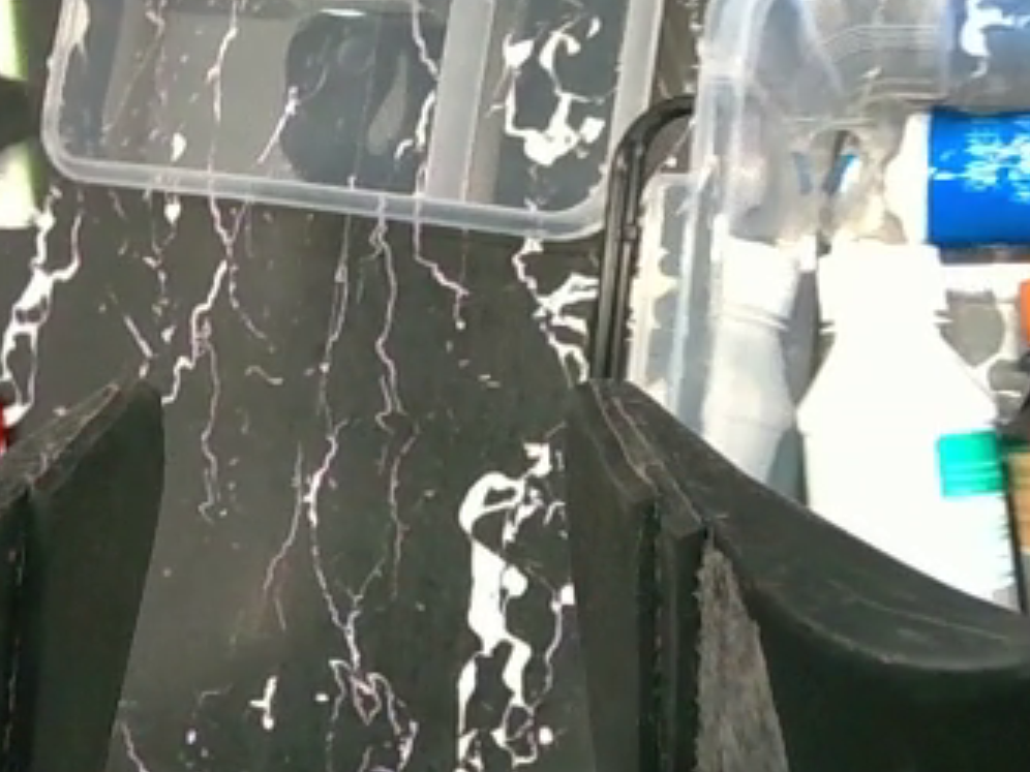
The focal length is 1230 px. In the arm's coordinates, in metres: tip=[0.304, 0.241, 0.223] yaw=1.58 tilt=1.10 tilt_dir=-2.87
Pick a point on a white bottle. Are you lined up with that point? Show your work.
White bottle: at (904, 469)
Spot straight below the gripper: (723, 430)
Offset right in the image ≈ 0.049 m
Offset up in the image ≈ -0.010 m
Image right, in the arm's axes = (cos(yaw), sin(yaw)) = (cos(1.58), sin(1.58)) = (-0.009, 1.000)
Image up, in the arm's axes = (-sin(yaw), cos(yaw)) = (-1.000, -0.009)
Move = offset right × image right + offset up × image up = 0.049 × (-0.009, 1.000) + (-0.010) × (-1.000, -0.009) = (0.010, 0.049) m
Goal = tip + move = (0.304, 0.241) + (0.010, 0.049) = (0.314, 0.290) m
Length of the move = √(0.010² + 0.049²) = 0.050 m
Lined up (within 0.02 m)? 0.050 ≥ 0.02, so no
